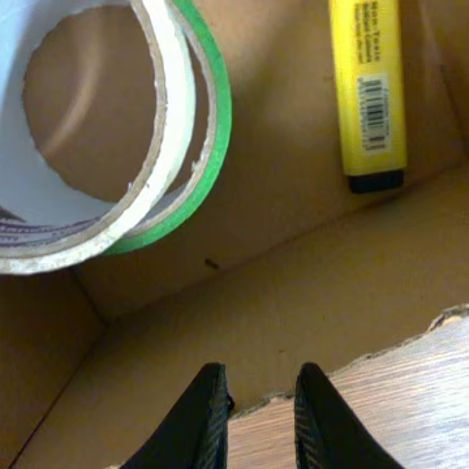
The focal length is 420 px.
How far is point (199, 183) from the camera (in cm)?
12.4
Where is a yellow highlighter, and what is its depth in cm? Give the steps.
Location: (365, 18)
Opposite edges: (337, 97), (402, 93)
Size in the image = sqrt((402 - 337)^2 + (97 - 93)^2) = 65 px
Actual size ≈ 2.6 cm
Depth = focal length * actual size / size in the image = 420 * 2.6 / 65 = 16.8 cm
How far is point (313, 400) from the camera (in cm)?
7.4
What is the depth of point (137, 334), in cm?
16.7
